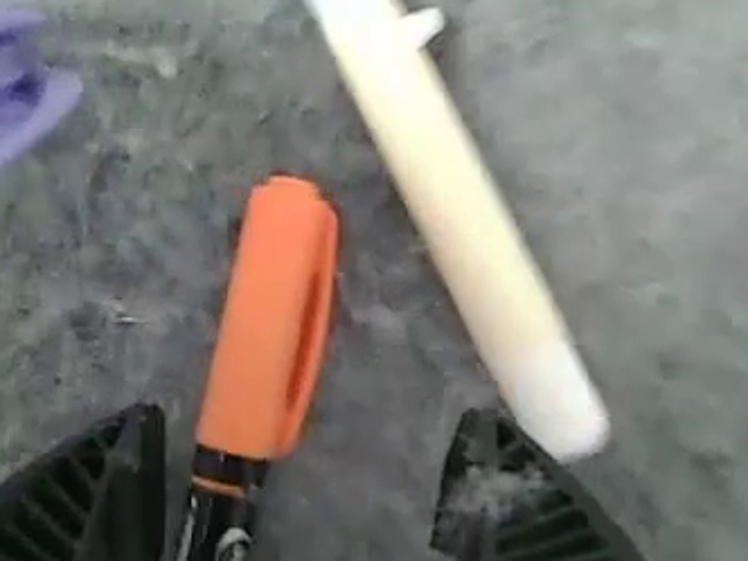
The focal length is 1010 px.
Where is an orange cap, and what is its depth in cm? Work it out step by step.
Pixel: (280, 289)
Endpoints: (246, 455), (307, 180)
Size in the image = sqrt((307 - 246)^2 + (455 - 180)^2) = 282 px
True size ≈ 4.2 cm
Distance from the camera = focal length * true size / size in the image = 1010 * 4.2 / 282 = 15.0 cm
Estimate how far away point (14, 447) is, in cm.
16.2
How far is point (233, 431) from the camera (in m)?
0.147
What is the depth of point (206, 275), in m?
0.162
